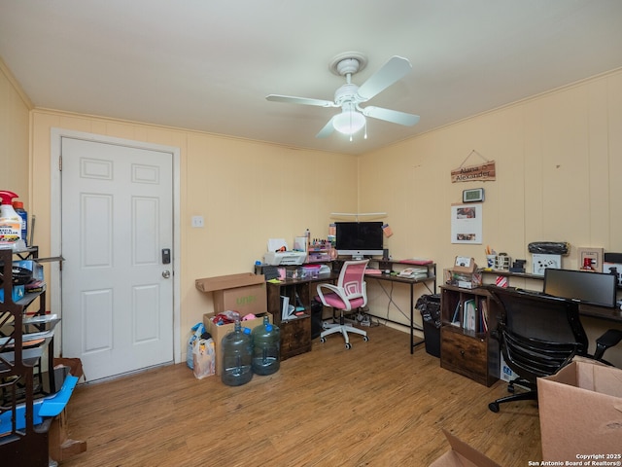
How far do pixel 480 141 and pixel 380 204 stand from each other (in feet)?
4.62

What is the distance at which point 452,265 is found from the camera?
118 inches

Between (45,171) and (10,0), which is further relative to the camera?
(45,171)

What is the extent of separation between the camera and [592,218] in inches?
83.4

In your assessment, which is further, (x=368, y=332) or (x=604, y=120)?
(x=368, y=332)

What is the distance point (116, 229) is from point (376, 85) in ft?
8.42

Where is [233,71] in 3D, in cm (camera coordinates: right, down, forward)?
(-53, -110, 190)

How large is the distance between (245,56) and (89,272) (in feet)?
7.52

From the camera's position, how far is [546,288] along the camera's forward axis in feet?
7.09

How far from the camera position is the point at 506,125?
255 cm

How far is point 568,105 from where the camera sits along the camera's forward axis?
7.23ft

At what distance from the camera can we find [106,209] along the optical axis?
2.58 m

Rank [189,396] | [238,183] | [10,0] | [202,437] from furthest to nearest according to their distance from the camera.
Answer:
[238,183] → [189,396] → [202,437] → [10,0]

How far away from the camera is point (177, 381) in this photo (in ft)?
8.31

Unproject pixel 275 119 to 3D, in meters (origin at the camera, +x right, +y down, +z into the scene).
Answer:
(-0.34, -1.11, 2.70)

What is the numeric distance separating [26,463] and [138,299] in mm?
1559

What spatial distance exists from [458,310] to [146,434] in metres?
2.75

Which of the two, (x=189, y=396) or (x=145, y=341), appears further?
(x=145, y=341)

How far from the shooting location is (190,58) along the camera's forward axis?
1.76 metres

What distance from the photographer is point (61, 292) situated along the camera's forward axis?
7.90 ft

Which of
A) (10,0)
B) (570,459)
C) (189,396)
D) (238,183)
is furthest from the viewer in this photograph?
(238,183)

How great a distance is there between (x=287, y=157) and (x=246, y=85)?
1.53 metres

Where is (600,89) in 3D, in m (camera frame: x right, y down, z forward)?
(2.13, -1.06, 2.05)
